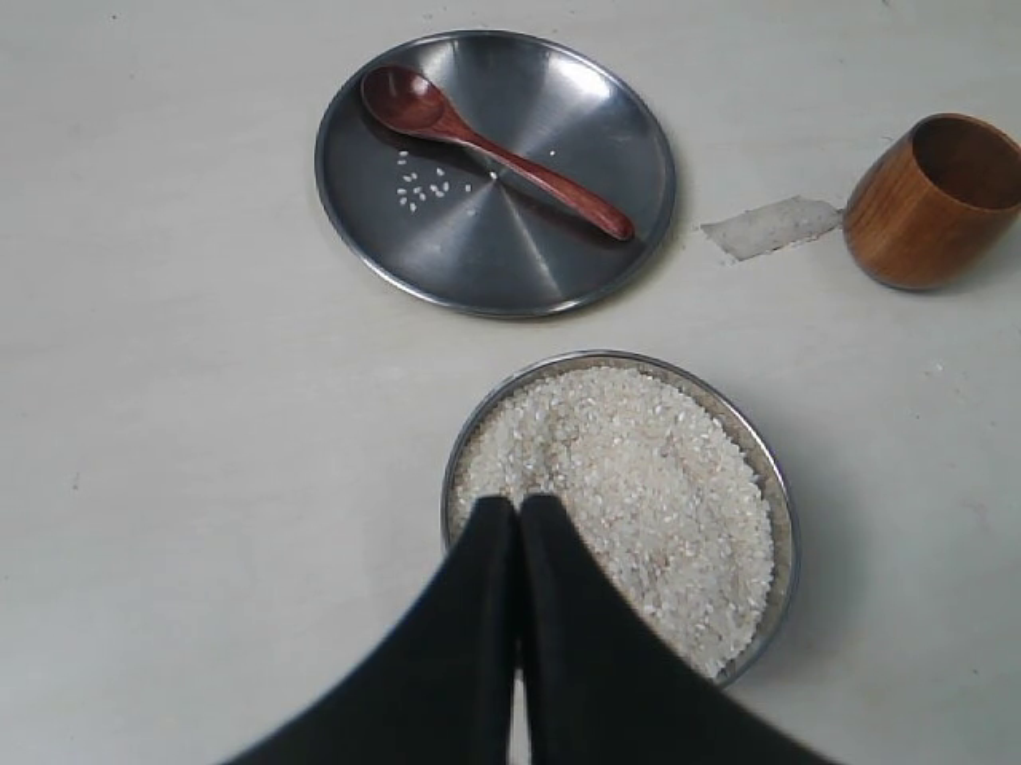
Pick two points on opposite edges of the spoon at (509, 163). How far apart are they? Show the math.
Real size ≈ 17.9 cm
Opposite edges: (364, 76), (630, 236)
Size in the image = √((630 - 364)² + (236 - 76)²) = 310 px
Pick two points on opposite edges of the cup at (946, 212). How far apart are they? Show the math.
Real size ≈ 7.2 cm
Opposite edges: (885, 152), (985, 251)
Size in the image = √((985 - 885)² + (251 - 152)²) = 141 px
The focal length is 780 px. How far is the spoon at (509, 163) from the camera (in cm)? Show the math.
Distance from the camera = focal length · real size / size in the image = 780 · 17.9 / 310 = 45.0 cm
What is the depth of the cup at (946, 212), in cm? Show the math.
Distance from the camera = focal length · real size / size in the image = 780 · 7.2 / 141 = 39.8 cm
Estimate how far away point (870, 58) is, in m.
0.550
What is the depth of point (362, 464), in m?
0.361
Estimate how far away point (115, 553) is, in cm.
32.9
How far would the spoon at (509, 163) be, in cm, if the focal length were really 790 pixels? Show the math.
Distance from the camera = focal length · real size / size in the image = 790 · 17.9 / 310 = 45.6 cm
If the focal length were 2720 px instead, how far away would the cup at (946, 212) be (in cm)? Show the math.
Distance from the camera = focal length · real size / size in the image = 2720 · 7.2 / 141 = 138.9 cm
